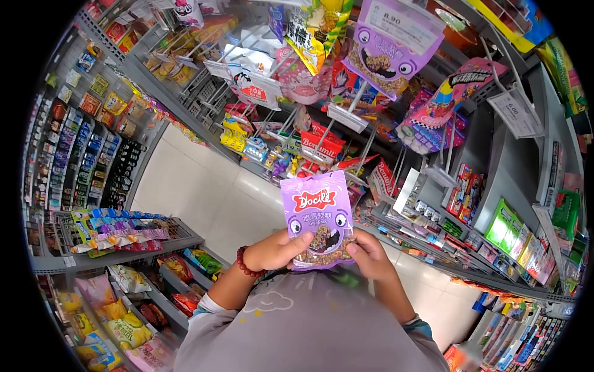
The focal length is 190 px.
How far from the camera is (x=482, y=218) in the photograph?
0.221 metres

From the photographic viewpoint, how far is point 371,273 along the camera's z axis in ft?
0.966

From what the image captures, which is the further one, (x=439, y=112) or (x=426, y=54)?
(x=439, y=112)

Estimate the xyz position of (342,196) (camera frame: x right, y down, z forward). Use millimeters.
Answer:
(52, 17, 317)

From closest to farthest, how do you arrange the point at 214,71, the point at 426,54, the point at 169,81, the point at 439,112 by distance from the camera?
the point at 426,54 → the point at 439,112 → the point at 214,71 → the point at 169,81

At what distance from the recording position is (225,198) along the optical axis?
1.635 meters

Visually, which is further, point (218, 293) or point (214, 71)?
point (218, 293)

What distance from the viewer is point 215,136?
1.120 meters

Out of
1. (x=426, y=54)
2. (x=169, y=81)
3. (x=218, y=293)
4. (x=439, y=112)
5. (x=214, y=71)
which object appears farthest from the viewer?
(x=169, y=81)

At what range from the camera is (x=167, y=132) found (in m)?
1.610

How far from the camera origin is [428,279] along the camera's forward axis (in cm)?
163.9

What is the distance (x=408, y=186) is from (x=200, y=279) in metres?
1.428

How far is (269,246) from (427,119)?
33.9cm

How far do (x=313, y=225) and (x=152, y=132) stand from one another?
87.66 inches

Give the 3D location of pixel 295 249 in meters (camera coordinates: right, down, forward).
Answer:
(-0.024, 0.095, 0.275)

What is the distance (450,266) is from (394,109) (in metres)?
1.413

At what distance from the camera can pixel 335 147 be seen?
571 millimetres

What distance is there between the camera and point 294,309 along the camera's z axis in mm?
261

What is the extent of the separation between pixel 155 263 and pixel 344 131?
56.59 inches

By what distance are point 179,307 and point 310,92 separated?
1112mm

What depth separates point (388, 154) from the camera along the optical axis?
2.795 feet

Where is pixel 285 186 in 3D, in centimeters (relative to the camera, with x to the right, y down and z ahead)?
(-4.3, 0.0, 32.1)

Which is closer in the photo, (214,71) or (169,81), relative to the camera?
(214,71)
